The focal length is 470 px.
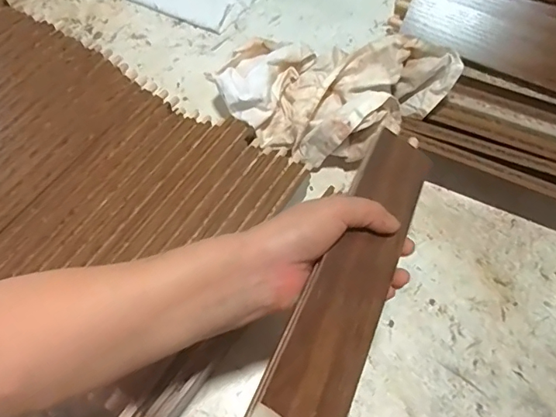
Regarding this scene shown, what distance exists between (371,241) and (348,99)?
0.199 meters

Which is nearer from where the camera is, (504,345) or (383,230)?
(383,230)

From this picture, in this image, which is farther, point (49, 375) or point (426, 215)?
point (426, 215)

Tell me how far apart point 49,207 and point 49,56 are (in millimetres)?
193

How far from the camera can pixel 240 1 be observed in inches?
25.47

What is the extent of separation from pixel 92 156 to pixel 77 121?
1.87 inches

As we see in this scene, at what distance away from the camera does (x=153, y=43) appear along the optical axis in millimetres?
611

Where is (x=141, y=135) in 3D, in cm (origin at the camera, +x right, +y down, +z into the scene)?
(-14.0, -7.5, 48.1)

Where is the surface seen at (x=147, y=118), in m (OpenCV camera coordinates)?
(-0.137, -0.095, 0.492)

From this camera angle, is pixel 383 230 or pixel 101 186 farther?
pixel 101 186

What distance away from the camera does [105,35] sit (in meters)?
0.609

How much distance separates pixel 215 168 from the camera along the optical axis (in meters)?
0.464

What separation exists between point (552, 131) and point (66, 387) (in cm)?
52.0

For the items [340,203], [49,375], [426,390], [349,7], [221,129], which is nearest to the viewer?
[49,375]

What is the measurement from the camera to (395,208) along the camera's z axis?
0.351 meters

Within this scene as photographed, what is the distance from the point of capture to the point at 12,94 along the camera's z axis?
49.5cm

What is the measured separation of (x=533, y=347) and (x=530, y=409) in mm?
58

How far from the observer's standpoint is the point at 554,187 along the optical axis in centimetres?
47.8

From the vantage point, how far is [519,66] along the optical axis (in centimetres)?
50.3

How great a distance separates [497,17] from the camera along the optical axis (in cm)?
51.2

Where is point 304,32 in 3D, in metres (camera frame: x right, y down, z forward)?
(0.035, -0.233, 0.621)

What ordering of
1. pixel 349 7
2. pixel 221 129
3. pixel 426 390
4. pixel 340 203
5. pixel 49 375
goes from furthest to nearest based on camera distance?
pixel 349 7 → pixel 221 129 → pixel 426 390 → pixel 340 203 → pixel 49 375

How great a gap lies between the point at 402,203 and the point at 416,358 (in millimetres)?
166
